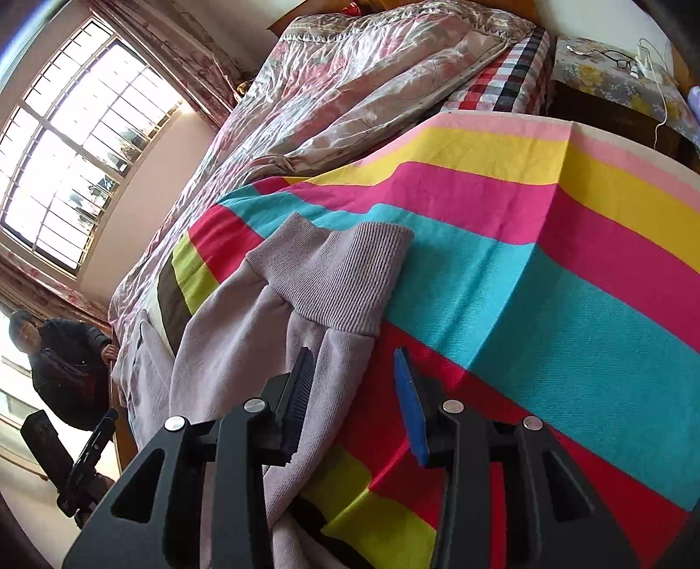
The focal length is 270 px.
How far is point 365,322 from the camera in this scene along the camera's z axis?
133mm

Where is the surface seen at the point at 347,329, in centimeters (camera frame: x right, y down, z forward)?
(-0.2, 2.0, 13.6)

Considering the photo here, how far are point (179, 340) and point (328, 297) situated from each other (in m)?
0.183

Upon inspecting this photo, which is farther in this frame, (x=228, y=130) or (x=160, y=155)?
(x=160, y=155)

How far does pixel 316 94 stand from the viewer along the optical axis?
0.801 m

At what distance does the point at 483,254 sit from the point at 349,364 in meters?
0.086

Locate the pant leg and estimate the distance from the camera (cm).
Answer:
[244, 350], 16.1 cm

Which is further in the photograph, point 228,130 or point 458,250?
point 228,130

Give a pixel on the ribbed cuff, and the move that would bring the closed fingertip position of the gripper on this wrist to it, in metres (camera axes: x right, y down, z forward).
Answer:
(341, 281), offset (-0.007, -0.041, 0.018)

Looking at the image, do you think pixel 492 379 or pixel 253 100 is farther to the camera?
pixel 253 100

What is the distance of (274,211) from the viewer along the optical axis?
0.293m

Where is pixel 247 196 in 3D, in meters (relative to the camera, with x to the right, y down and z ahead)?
(-0.156, -0.140, 0.368)

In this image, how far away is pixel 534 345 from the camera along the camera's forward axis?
9.4cm

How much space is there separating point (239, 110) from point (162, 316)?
4.141ft

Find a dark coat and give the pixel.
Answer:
[66, 363]

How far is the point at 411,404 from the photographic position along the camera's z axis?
0.088 metres

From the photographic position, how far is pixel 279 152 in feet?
1.916

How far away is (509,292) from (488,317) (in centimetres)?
1.5

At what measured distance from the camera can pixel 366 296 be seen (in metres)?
0.136

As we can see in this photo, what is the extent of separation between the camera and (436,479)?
9.1cm

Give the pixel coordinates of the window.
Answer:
(75,145)
